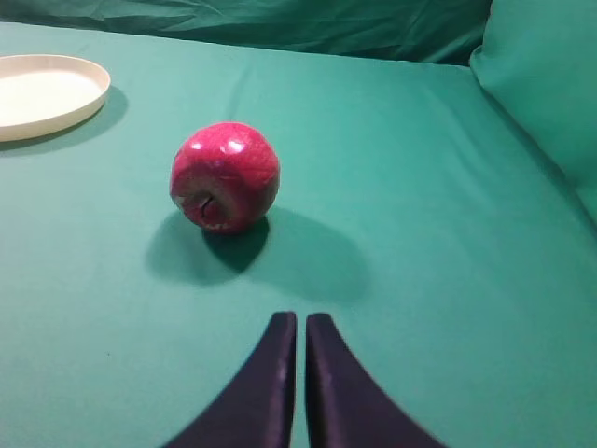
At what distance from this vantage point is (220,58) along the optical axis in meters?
0.631

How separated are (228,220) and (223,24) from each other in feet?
1.594

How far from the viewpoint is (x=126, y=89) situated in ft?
1.764

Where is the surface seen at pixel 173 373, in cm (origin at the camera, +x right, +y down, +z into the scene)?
(-6.9, 8.8, 25.8)

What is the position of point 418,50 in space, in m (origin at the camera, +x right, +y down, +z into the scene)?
(0.182, -0.250, 0.697)

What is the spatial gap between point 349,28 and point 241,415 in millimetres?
696

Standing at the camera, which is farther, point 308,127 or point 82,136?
point 308,127

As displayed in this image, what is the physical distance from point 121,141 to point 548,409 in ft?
1.322

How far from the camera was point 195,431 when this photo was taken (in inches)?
2.72

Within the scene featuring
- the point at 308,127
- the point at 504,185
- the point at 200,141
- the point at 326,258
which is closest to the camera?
the point at 200,141

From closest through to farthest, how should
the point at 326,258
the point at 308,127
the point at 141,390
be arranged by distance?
1. the point at 141,390
2. the point at 326,258
3. the point at 308,127

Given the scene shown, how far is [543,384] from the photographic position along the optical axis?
26.6cm

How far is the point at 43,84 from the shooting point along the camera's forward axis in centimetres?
52.6

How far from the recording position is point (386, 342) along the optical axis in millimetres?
282

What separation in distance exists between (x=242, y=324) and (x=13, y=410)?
126mm

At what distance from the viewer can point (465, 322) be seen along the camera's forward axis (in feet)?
0.976

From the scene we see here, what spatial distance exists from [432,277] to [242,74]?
38.8 centimetres

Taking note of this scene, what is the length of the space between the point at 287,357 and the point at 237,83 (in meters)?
0.519

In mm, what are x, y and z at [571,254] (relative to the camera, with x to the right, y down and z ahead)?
(209, 29, 355)

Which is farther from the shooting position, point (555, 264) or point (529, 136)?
point (529, 136)

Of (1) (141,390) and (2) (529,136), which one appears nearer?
(1) (141,390)

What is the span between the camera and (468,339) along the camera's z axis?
287mm

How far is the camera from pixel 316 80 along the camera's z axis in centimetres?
59.2
